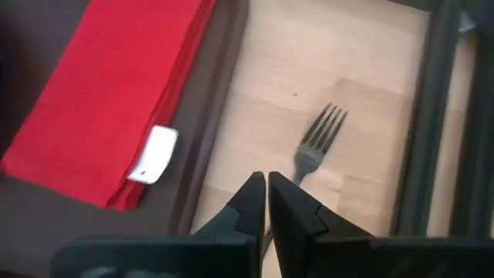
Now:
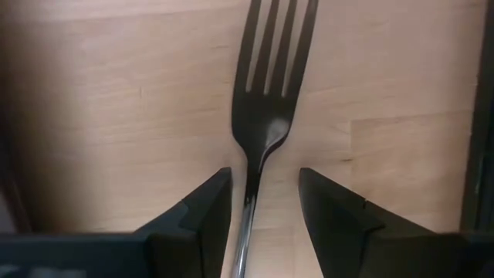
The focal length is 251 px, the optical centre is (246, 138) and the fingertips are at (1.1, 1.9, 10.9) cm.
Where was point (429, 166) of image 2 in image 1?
[375, 209]
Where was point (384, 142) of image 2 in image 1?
[356, 189]
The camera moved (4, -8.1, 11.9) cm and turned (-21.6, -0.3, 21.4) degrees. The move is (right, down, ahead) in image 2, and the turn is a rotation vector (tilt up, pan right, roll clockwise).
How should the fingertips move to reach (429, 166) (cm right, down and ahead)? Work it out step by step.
In image 1: (375, 209)
Lens distortion: small
Without the rotation = (375, 209) rotated by (21.6, 0.3, -21.4) degrees = (376, 62)
Disparity in y = 62 - 166 = -104 px
Pixels from centre = 62 - 138 = -76 px
Depth = (focal length * move down - pixels from centre * move ahead) / disparity = (251 * (-8.1) - (-76) * 11.9) / (-104) = (-2033.1 - (-904.4)) / (-104) = -1128.7 / (-104) = 10.9 cm
Right of the camera ~ 8.1 cm
Down from the camera ~ 1.2 cm
From the fingertips = (right, down, depth) - fingertips = (8.1, 1.2, 10.9) - (1.1, 1.9, 10.9) = (7.0, -0.7, 0.0) cm
Is that point where the fingertips would close? no
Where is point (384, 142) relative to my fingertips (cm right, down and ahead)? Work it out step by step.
In image 1: (356, 189)
Lens distortion: small
Without the rotation = (356, 189) rotated by (21.6, 0.3, -21.4) degrees = (354, 50)
Disparity in y = 50 - 142 = -92 px
Pixels from centre = 50 - 138 = -88 px
Depth = (focal length * move down - pixels from centre * move ahead) / disparity = (251 * (-8.1) - (-88) * 11.9) / (-92) = (-2033.1 - (-1047.2)) / (-92) = -985.9 / (-92) = 10.7 cm
Right of the camera = (x - centre x) * depth / focal length = (384 - 246) * 10.7 / 251 = 5.9 cm
Down from the camera = (y - centre y) * depth / focal length = (142 - 138) * 10.7 / 251 = 0.2 cm
From the fingertips = (right, down, depth) - fingertips = (5.9, 0.2, 10.7) - (1.1, 1.9, 10.9) = (4.8, -1.7, -0.2) cm
Is that point where the fingertips would close? maybe
